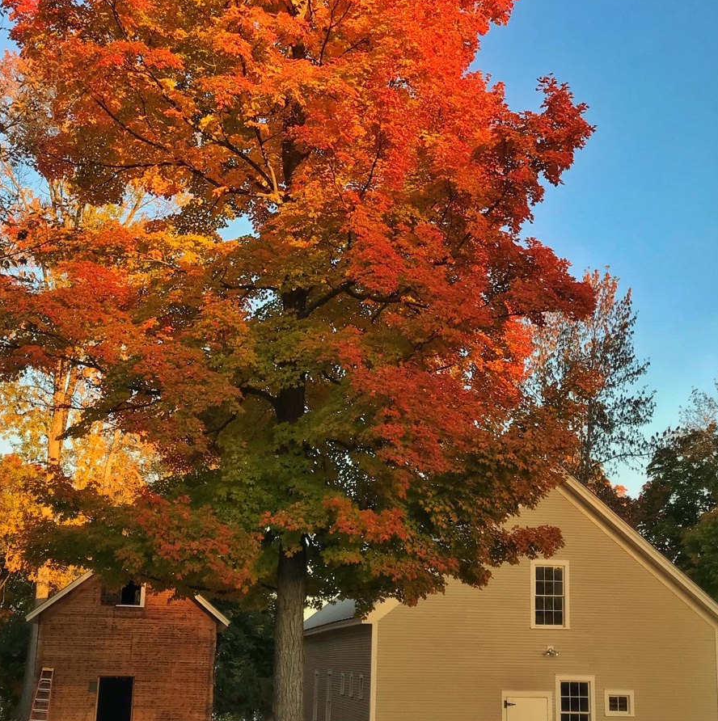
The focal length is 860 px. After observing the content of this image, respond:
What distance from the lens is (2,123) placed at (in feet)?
31.0

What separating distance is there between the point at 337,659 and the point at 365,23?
1949cm

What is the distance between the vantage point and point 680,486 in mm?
42545

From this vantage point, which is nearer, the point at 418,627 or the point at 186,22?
the point at 186,22

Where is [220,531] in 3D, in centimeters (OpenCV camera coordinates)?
(-175, 216, 1090)

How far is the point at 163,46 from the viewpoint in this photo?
12.8 m

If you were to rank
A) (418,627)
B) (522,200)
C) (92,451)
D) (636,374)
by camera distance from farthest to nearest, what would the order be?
(636,374) → (92,451) → (418,627) → (522,200)

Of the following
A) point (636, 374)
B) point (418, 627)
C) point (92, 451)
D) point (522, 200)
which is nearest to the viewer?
point (522, 200)

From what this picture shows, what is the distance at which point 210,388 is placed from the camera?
37.1 feet

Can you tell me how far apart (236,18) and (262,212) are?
9.63 ft

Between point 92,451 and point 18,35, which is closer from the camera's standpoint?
point 18,35

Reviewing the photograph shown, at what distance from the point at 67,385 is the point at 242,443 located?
537 inches

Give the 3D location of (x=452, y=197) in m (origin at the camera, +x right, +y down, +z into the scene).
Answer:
(1.31, -2.29, 12.16)

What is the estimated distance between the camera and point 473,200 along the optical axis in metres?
12.1

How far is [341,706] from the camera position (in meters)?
24.9

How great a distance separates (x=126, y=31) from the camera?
480 inches

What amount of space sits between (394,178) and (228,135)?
9.85ft

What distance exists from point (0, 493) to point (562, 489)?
16646 millimetres

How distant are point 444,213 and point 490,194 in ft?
2.30

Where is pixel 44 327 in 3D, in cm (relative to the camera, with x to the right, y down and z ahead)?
(-409, -43, 1123)

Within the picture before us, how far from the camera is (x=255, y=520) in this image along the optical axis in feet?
38.6

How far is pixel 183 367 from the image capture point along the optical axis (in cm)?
1145
